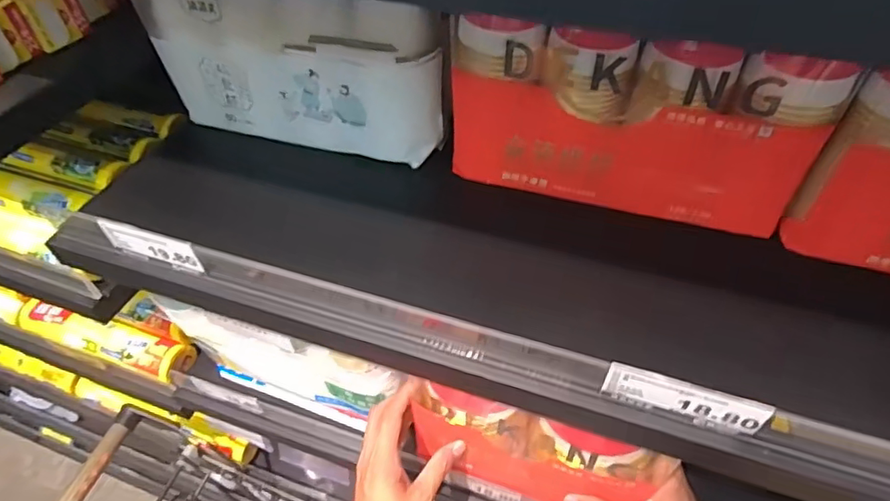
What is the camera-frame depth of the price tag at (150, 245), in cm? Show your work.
Edge pixels: (100, 229), (199, 260)
Physical size across the line of sight ≈ 8.4 cm
Apparent size = √((199 - 100)² + (260 - 229)²) = 104 px
Focal length ≈ 540 px
Depth = focal length × physical size / apparent size = 540 × 8.4 / 104 = 43.6 cm
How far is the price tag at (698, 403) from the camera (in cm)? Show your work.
Edge pixels: (605, 375), (768, 422)
Physical size across the line of sight ≈ 10.4 cm
Apparent size = √((768 - 605)² + (422 - 375)²) = 170 px
Depth = focal length × physical size / apparent size = 540 × 10.4 / 170 = 33.0 cm
